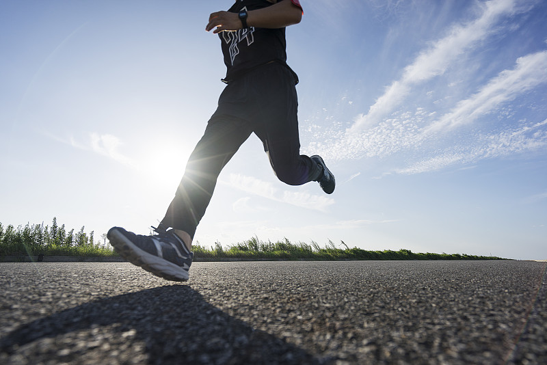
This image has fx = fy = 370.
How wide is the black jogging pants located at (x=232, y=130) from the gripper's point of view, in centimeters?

45.1 cm

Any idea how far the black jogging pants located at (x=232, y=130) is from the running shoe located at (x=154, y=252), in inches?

Close to 22.7 in.

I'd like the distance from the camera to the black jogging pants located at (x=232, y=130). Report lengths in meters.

1.469 m from the camera.

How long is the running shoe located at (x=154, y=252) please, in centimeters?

27.3 cm.

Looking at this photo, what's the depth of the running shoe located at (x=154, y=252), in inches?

About 44.7 in.

